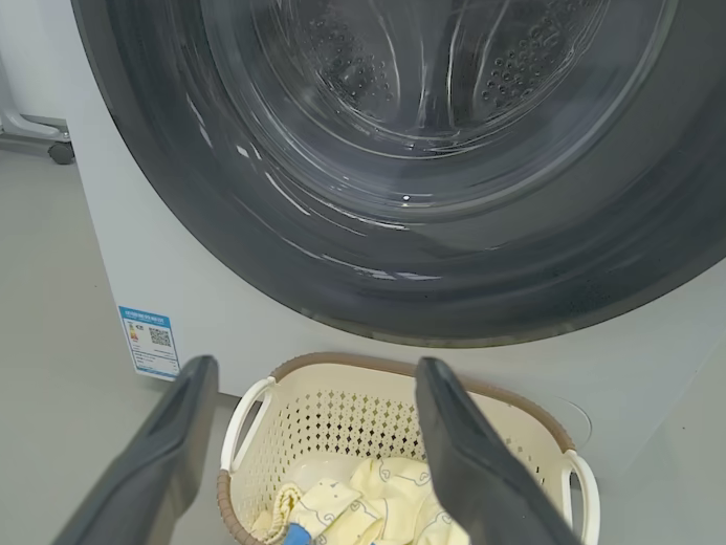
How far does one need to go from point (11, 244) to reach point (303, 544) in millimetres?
819

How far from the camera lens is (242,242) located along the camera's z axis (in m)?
0.437

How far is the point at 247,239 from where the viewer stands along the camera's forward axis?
1.426 ft

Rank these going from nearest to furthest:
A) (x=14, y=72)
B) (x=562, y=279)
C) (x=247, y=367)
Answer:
(x=562, y=279) < (x=247, y=367) < (x=14, y=72)

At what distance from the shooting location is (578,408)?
51.6cm

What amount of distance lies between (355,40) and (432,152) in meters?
0.107

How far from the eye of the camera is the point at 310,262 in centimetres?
43.4

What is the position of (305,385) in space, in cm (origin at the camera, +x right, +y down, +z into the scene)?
(-6.0, 11.7, 53.0)

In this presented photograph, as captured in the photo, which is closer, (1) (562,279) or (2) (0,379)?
(1) (562,279)

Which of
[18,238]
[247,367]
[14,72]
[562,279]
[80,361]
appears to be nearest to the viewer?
[562,279]

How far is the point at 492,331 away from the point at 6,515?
523 millimetres

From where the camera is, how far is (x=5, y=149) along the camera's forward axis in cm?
124.7

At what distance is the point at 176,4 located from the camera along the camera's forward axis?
1.210 feet

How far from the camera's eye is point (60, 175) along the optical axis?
1.146 metres

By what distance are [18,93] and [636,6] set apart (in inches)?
51.75

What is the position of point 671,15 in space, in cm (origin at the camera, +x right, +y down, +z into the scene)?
(18.1, -15.2, 32.3)

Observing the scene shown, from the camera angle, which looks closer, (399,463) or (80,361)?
(399,463)

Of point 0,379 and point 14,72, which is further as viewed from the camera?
point 14,72

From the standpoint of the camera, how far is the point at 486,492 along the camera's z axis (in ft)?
0.246

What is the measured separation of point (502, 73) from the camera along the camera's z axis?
0.393 m

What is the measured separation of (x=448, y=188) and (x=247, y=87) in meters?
0.182

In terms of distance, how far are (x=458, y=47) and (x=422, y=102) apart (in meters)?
0.048

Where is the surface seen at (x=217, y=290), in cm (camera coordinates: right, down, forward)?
(-15.0, 1.9, 52.1)
